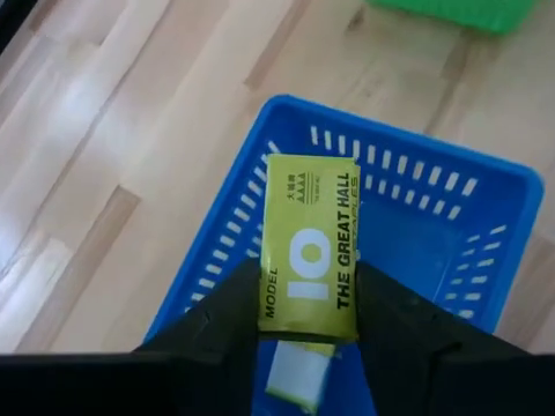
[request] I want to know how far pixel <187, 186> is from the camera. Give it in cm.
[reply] 27.1
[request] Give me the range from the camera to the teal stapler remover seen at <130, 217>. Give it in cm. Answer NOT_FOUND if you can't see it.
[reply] NOT_FOUND
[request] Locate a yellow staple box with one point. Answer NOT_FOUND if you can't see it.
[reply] <311, 249>
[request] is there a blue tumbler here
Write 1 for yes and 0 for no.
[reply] 0
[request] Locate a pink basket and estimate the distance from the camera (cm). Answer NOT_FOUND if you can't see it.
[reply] NOT_FOUND
